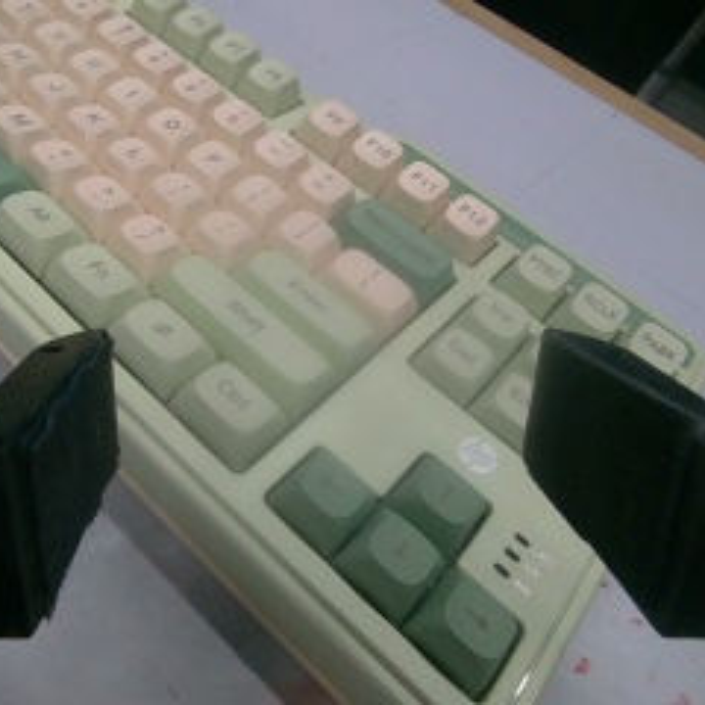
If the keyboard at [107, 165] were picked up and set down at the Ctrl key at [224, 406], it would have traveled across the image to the right.
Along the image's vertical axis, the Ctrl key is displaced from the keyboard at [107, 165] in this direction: down.
